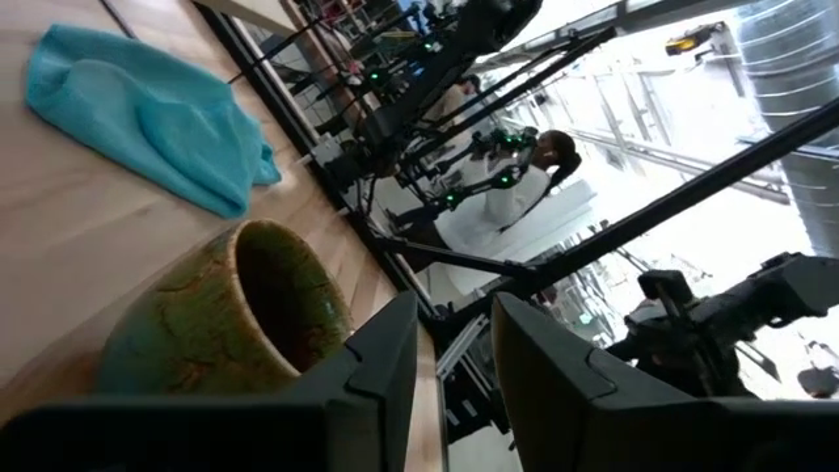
[request] Distance from the jaw tips to the blue cloth @ [135, 102] along the approach axis? [cm]
[reply] 27.1 centimetres
[request] Distance from the jaw tips to the tan mug @ [240, 320] along the approach axis? [cm]
[reply] 5.4 centimetres
[request] how much left or right till im lined up with the tan mug @ [240, 320]
[cm]
[reply] 8.4 centimetres left
[request] Sideways distance, fingertips to the blue cloth @ [135, 102]? [cm]
[reply] 25.0 centimetres left
